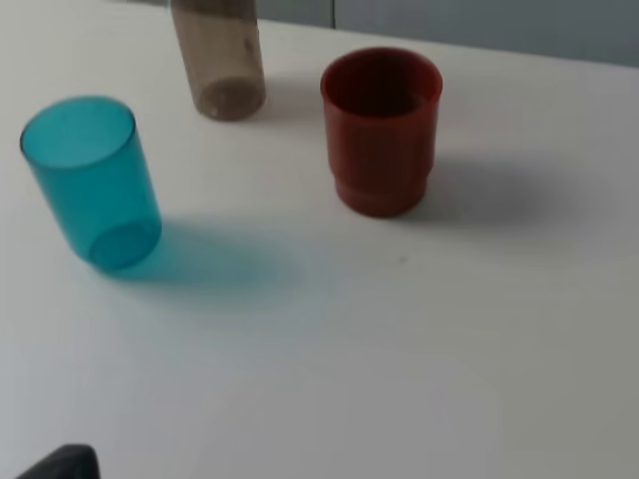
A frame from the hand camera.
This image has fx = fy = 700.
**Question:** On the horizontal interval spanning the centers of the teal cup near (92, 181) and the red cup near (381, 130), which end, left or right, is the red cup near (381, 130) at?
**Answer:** Right.

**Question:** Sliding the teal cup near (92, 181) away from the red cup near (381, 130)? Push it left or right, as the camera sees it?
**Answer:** Left.

